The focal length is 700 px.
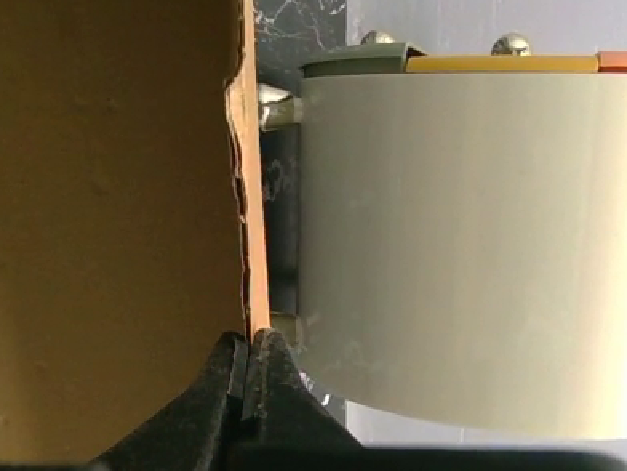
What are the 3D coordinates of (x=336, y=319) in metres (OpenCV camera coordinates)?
(0.012, 0.044, 0.362)

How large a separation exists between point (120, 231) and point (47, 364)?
4.7 centimetres

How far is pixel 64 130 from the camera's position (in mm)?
177

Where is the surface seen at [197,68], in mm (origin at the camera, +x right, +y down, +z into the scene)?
(-27, -39, 164)

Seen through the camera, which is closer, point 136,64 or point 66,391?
point 136,64

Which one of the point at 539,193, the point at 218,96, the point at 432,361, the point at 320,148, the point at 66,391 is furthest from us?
the point at 320,148

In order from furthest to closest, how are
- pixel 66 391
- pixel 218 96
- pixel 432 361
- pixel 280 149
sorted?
pixel 280 149 > pixel 432 361 > pixel 66 391 > pixel 218 96

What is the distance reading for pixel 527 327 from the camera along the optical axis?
1.024 ft

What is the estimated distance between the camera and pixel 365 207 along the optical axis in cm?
33.9

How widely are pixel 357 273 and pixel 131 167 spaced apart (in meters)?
0.187

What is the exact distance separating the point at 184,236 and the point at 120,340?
0.122 ft

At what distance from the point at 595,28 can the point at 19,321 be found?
504mm

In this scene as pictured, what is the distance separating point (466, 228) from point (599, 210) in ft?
0.182

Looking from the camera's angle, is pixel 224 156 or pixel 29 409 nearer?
pixel 224 156

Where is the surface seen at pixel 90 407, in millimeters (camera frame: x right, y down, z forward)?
(-64, 49, 194)

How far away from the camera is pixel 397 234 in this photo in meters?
0.330

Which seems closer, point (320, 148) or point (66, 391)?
point (66, 391)

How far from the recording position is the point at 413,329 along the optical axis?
1.088 feet

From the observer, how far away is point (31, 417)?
0.650 feet

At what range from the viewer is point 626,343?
12.25 inches

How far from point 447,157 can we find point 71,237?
0.182m

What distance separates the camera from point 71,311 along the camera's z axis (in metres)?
0.189

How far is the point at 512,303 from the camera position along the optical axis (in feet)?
1.024
